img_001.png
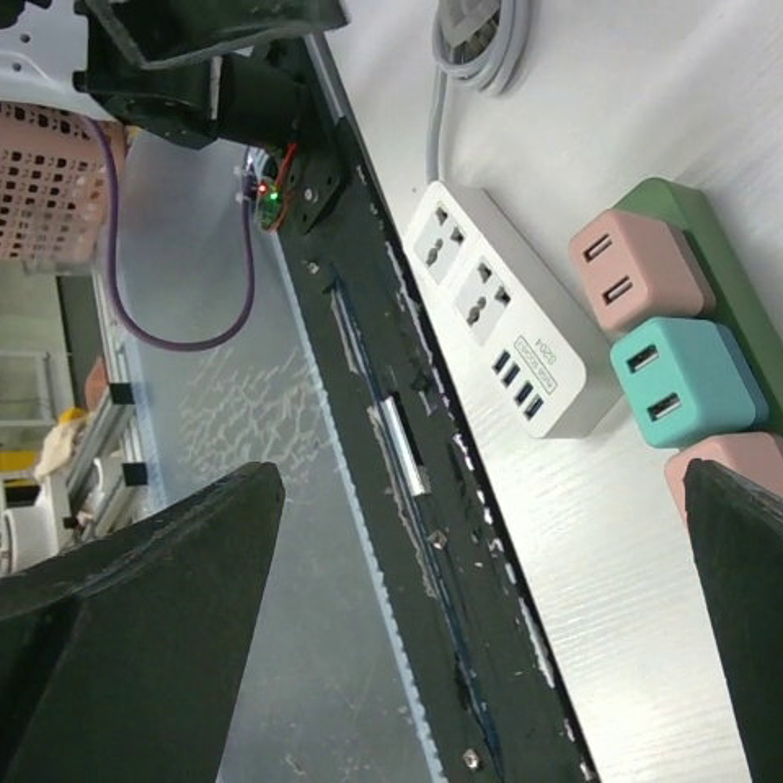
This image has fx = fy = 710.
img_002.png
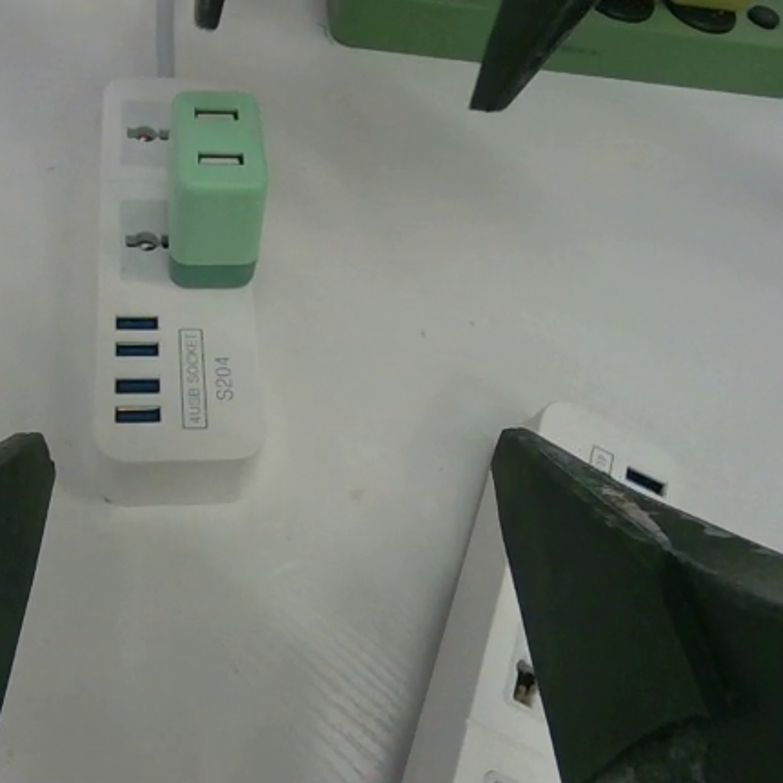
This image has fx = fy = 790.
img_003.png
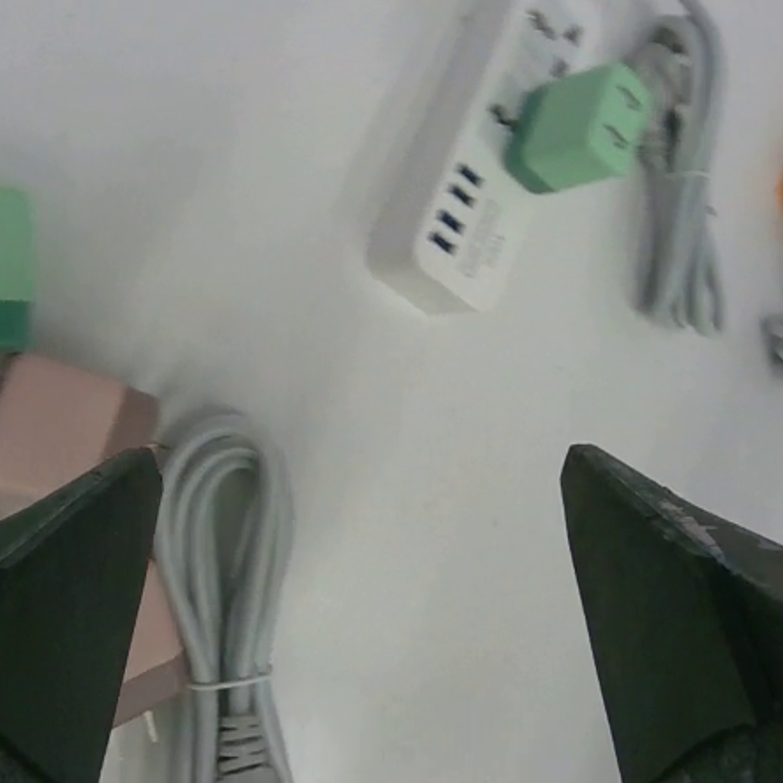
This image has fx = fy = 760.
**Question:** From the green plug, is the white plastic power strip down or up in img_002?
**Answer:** Down.

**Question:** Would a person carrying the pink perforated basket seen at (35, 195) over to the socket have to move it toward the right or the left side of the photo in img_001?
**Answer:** Right.

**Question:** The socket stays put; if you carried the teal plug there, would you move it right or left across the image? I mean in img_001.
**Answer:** Left.

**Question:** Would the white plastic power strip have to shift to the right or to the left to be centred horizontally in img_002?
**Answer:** Right.

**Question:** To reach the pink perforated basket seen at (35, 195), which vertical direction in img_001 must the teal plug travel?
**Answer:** Up.

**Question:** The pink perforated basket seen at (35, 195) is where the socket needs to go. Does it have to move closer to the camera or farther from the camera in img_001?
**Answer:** Farther.

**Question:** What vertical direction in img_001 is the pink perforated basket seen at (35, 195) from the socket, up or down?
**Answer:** Up.

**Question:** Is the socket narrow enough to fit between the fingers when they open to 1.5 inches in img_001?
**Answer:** No.

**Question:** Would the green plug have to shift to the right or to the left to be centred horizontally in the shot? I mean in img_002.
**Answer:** Right.

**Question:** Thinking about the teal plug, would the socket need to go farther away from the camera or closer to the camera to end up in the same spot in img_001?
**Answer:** Closer.

